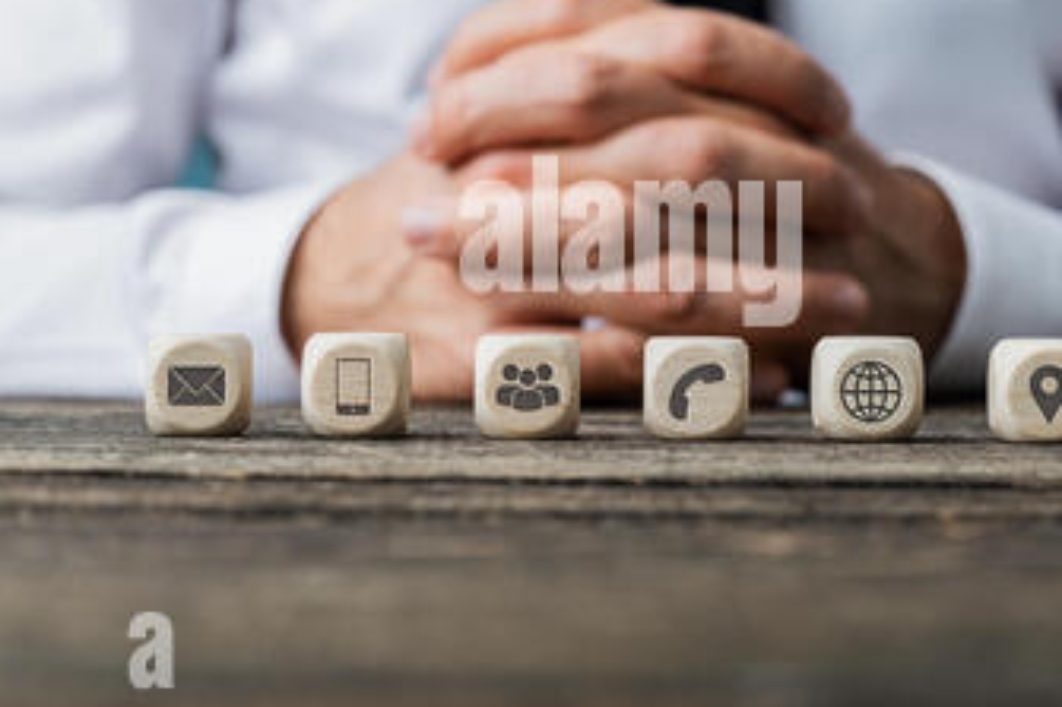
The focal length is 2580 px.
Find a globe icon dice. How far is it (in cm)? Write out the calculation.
Pixel: (867, 388)
Opposite edges: (813, 385), (924, 388)
Span in the image = sqrt((924 - 813)**2 + (388 - 385)**2) = 111 px
True span ~ 2.0 cm
Depth = focal length * true span / span in the image = 2580 * 2.0 / 111 = 46.5 cm
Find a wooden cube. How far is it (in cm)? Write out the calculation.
Pixel: (356, 385)
Opposite edges: (302, 385), (410, 382)
Span in the image = sqrt((410 - 302)**2 + (385 - 382)**2) = 108 px
True span ~ 2.0 cm
Depth = focal length * true span / span in the image = 2580 * 2.0 / 108 = 47.8 cm
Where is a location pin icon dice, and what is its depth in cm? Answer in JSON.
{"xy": [1044, 388], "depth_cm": 46.8}
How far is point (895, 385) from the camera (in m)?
0.47
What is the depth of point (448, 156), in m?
0.63
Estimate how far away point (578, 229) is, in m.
0.60
